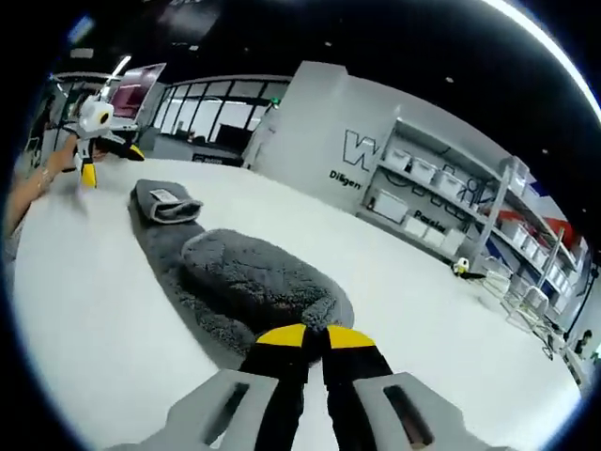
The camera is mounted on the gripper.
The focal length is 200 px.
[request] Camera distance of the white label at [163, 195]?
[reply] Around 8.9 inches.
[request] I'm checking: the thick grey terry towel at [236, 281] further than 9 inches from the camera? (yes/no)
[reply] No.
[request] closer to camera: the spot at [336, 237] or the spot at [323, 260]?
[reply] The spot at [323, 260].
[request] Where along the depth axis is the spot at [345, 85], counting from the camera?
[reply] Around 89.9 inches.
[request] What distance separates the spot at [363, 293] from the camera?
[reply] Around 12.4 inches.
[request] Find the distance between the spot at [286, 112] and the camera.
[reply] Around 99.7 inches.
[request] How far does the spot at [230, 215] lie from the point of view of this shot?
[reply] Around 15.7 inches.
